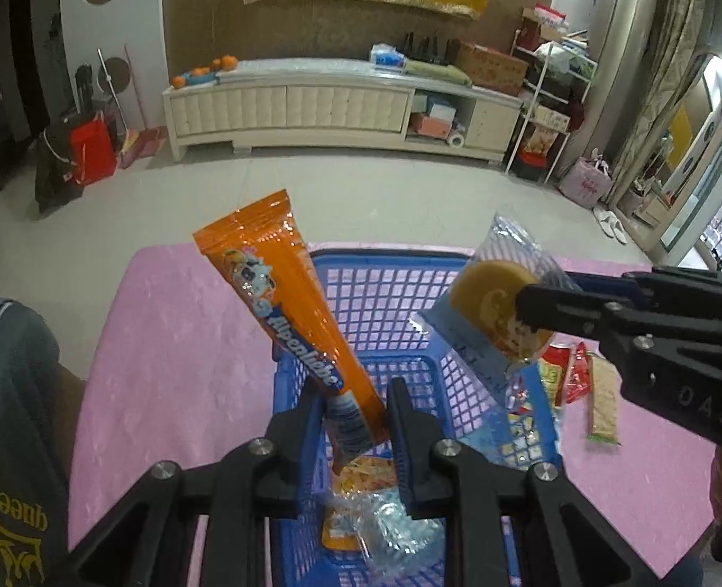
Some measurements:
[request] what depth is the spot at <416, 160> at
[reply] Roughly 1.45 m.
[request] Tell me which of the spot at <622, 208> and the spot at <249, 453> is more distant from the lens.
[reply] the spot at <622, 208>
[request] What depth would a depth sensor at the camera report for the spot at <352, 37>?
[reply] Looks like 1.23 m.
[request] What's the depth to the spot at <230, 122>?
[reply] Estimated at 1.21 m.
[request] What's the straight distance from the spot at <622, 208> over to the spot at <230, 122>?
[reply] About 2.31 m apart.
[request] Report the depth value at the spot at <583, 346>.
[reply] Roughly 0.35 m.
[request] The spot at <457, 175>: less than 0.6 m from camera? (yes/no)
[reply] No
